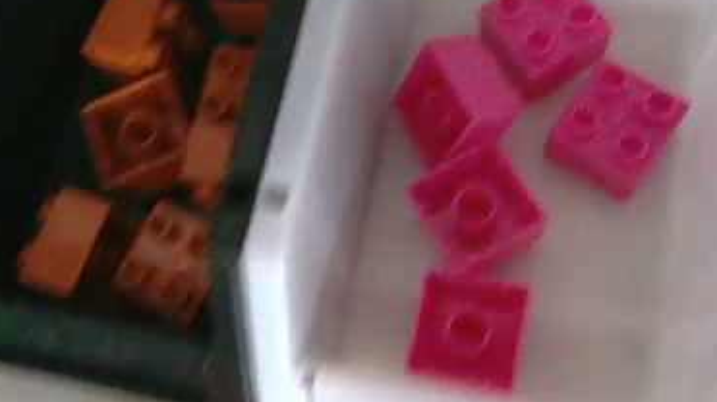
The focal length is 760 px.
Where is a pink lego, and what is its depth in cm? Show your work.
Pixel: (621, 116)
Endpoints: (583, 173), (646, 80)
Size in the image = sqrt((646 - 583)^2 + (173 - 80)^2) = 112 px
True size: about 3.5 cm
Distance = focal length * true size / size in the image = 760 * 3.5 / 112 = 23.8 cm
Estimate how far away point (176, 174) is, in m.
0.257
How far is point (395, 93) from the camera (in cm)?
27.0
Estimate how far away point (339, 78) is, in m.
0.198
